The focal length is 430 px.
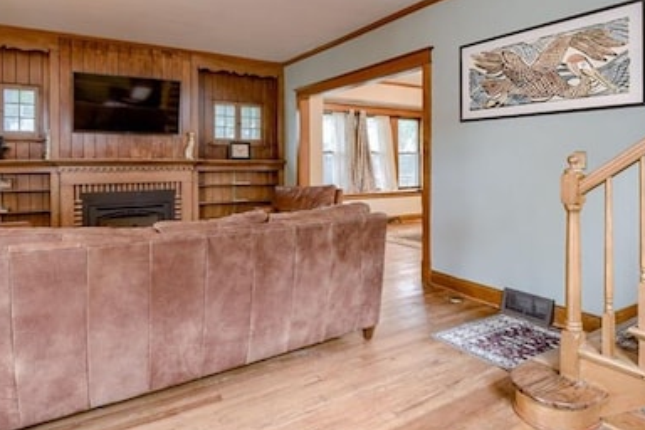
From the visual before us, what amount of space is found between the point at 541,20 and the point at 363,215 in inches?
77.1

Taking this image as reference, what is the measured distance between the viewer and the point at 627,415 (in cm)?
204

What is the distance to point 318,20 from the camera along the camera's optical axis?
444cm

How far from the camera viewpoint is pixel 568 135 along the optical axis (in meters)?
2.97

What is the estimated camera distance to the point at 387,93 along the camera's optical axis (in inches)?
301

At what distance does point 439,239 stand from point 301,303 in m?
1.94

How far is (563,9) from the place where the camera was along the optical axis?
2.88m

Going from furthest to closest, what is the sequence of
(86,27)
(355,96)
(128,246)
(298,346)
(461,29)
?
1. (355,96)
2. (86,27)
3. (461,29)
4. (298,346)
5. (128,246)

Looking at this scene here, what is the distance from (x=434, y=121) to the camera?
155 inches

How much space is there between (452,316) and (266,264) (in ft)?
5.63

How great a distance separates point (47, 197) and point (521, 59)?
527 centimetres

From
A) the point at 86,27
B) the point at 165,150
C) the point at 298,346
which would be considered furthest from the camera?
the point at 165,150

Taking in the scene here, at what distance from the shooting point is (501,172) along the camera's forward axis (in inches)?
135

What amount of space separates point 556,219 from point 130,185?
15.4 feet

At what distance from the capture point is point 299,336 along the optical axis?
2.58m

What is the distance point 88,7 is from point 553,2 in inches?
162

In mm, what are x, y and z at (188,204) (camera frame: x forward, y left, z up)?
(5753, 1780, 178)

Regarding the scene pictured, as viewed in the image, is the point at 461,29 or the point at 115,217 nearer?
the point at 461,29

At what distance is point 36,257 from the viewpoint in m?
1.73

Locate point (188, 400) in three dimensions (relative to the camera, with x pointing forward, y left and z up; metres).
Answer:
(2.26, 0.66, -0.90)

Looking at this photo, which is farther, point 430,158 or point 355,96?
point 355,96

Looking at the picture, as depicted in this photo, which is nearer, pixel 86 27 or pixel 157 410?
pixel 157 410

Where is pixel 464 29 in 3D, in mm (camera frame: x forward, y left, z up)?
(3537, -1208, 1594)
